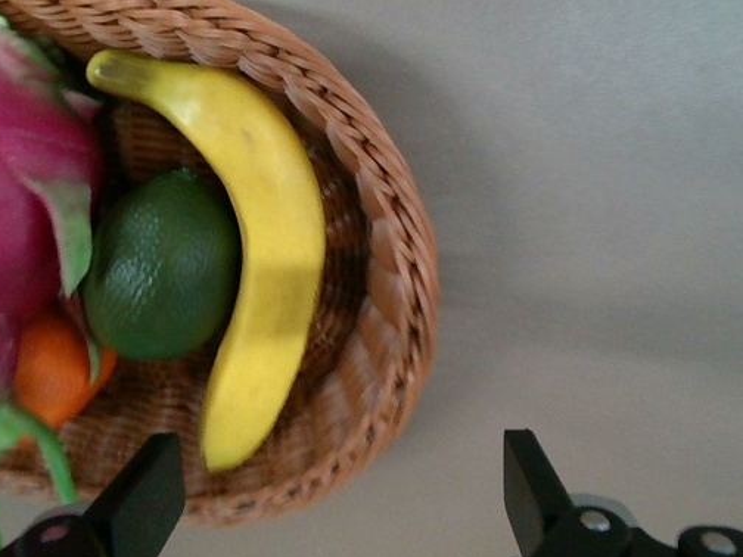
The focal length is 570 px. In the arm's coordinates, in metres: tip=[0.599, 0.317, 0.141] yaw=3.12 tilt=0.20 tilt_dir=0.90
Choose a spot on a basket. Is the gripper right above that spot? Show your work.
Basket: at (369, 355)
Spot straight below the gripper: (376, 325)
Offset right in the picture ≈ -0.005 m
Offset up in the picture ≈ -0.016 m
Picture right, in the arm's axes = (cos(yaw), sin(yaw)) = (cos(3.12), sin(3.12)) = (-1.000, 0.022)
Picture up, in the arm's axes = (-sin(yaw), cos(yaw)) = (-0.022, -1.000)
Move = offset right × picture right + offset up × picture up = -0.005 × (-1.000, 0.022) + (-0.016) × (-0.022, -1.000) = (0.005, 0.016) m
Target = tip + move = (0.599, 0.317) + (0.005, 0.016) = (0.604, 0.333) m
Length of the move = √(0.005² + 0.016²) = 0.017 m
Lined up (within 0.02 m)? 0.017 < 0.02, so yes
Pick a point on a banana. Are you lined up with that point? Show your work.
Banana: at (224, 115)
Spot straight below the gripper: (376, 325)
Offset right in the picture ≈ -0.056 m
Offset up in the picture ≈ 0.089 m
Picture right, in the arm's axes = (cos(yaw), sin(yaw)) = (cos(3.12), sin(3.12)) = (-1.000, 0.022)
Picture up, in the arm's axes = (-sin(yaw), cos(yaw)) = (-0.022, -1.000)
Move = offset right × picture right + offset up × picture up = -0.056 × (-1.000, 0.022) + 0.089 × (-0.022, -1.000) = (0.054, -0.090) m
Target = tip + move = (0.599, 0.317) + (0.054, -0.090) = (0.653, 0.227) m
Length of the move = √(0.054² + (-0.090)²) = 0.105 m
Lined up (within 0.02 m)? 0.105 ≥ 0.02, so no
